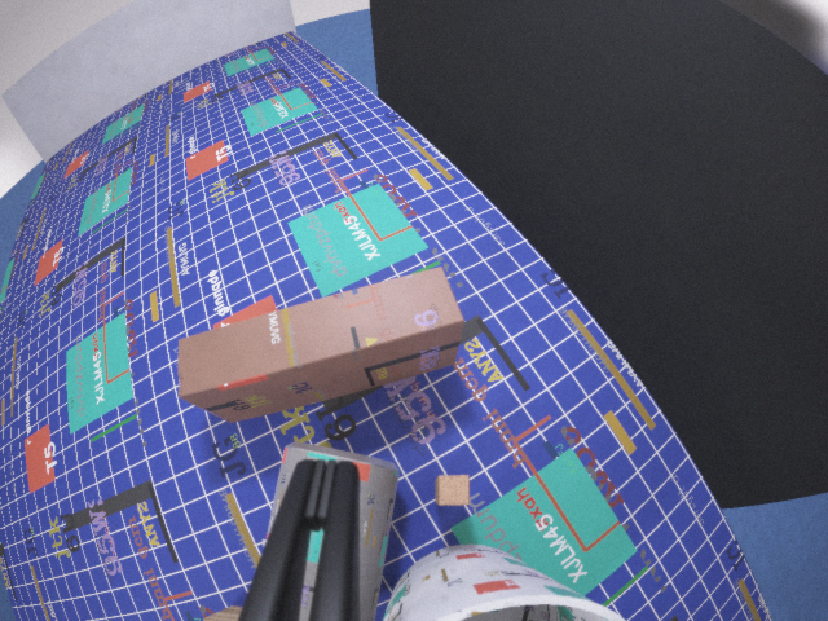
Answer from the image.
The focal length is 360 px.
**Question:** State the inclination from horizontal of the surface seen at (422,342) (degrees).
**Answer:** ~90 deg

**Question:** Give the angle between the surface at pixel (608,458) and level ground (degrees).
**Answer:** ~0 deg

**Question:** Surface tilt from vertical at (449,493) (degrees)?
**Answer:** ~90 deg

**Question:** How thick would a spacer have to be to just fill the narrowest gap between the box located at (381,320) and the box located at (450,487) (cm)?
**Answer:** ~8.1 cm

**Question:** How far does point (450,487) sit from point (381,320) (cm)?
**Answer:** ~10.5 cm

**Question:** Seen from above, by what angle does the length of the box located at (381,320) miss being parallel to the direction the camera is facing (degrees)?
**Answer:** ~76 deg

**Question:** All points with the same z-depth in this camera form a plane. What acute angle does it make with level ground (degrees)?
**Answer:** ~29 deg

